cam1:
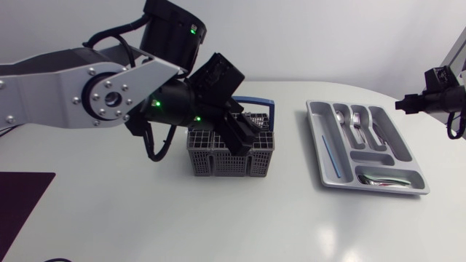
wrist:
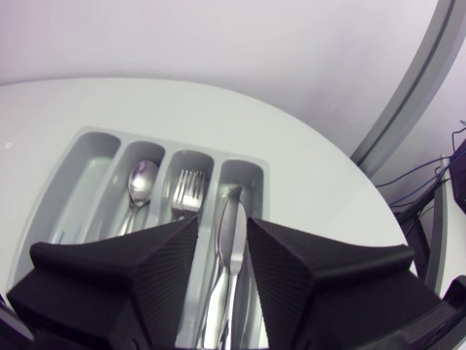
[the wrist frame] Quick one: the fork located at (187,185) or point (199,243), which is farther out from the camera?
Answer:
the fork located at (187,185)
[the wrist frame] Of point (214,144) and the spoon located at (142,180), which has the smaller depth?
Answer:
the spoon located at (142,180)
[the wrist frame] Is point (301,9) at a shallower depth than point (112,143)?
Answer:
no
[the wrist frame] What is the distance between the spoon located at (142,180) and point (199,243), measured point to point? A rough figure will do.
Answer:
115 mm
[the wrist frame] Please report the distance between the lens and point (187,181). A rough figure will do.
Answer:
297 mm
